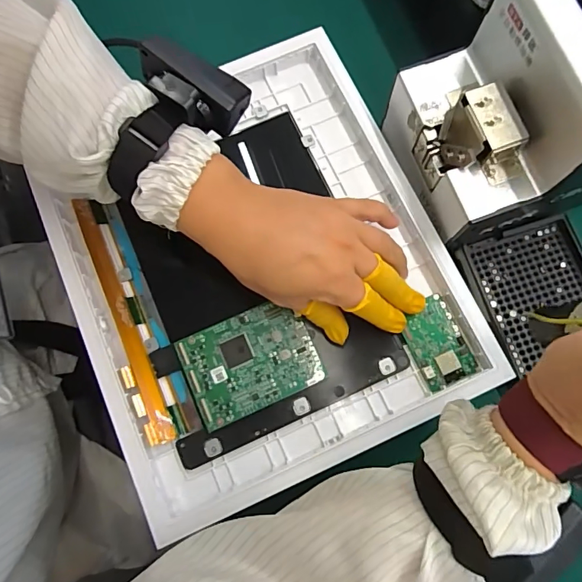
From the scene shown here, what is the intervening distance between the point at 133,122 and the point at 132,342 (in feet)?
0.510

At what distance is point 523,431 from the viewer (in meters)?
0.219

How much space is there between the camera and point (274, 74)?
1.262 ft

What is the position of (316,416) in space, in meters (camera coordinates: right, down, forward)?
(0.018, 0.091, 0.323)

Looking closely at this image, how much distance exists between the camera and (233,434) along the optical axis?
319mm

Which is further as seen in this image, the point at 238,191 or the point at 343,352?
the point at 343,352

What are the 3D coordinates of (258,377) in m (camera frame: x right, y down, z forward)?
(-0.024, 0.063, 0.323)

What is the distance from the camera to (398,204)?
34.9 cm

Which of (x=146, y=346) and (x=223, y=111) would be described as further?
(x=146, y=346)

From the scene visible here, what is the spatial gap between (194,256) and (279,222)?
0.619ft

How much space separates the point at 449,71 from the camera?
317mm

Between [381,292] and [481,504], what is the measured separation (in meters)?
0.143

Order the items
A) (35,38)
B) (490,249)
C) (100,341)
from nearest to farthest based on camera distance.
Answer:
1. (35,38)
2. (100,341)
3. (490,249)

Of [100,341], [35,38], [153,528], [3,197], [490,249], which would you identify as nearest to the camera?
[35,38]

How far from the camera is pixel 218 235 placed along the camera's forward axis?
0.903 ft

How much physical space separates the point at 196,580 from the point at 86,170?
24.1cm

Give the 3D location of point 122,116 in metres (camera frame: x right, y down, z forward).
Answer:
(-0.098, -0.102, 0.258)

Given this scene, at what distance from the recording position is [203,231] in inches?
10.90

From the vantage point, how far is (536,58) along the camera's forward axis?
10.38 inches

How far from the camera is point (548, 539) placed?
20.6cm

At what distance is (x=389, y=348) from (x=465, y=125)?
0.532 feet

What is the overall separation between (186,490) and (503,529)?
21.0 cm

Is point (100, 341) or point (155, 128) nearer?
point (155, 128)
